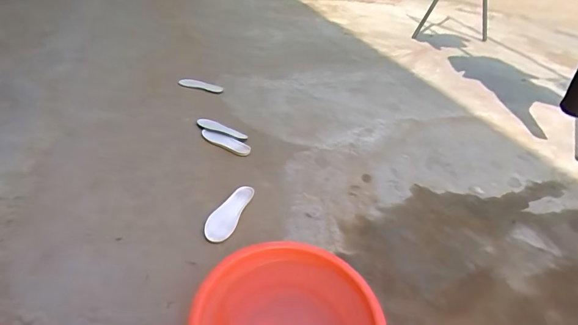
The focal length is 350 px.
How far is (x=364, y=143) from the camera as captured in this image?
1.409m

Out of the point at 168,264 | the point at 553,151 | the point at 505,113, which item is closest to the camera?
the point at 168,264

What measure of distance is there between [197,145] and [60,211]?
1.590ft

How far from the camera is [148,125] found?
1.501m

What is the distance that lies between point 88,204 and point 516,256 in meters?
1.252

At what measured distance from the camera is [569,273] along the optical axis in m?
0.945

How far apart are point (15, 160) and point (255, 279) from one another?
98.5cm

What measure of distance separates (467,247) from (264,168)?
66.5 cm

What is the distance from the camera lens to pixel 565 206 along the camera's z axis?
47.51 inches

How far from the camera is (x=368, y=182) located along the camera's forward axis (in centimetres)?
119.3

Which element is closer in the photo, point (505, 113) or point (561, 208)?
point (561, 208)

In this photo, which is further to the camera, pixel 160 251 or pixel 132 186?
pixel 132 186

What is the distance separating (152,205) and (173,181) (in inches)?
5.25

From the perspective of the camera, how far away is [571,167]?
142.8 cm

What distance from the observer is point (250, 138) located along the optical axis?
1376 millimetres

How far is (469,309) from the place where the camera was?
2.793 ft

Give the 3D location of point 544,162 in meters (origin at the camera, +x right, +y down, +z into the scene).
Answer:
(1.046, 0.001, 1.436)

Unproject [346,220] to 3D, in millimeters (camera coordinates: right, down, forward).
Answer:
(169, 169, 1030)

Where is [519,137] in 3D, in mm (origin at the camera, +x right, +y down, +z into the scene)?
(1056, -114, 1611)

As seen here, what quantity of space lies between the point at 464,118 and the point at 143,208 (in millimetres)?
1468

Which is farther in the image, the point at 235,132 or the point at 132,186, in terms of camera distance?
the point at 235,132

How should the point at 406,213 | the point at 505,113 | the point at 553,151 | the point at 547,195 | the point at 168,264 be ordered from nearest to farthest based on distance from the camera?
the point at 168,264 < the point at 406,213 < the point at 547,195 < the point at 553,151 < the point at 505,113

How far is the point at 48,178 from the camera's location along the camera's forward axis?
1.132 meters
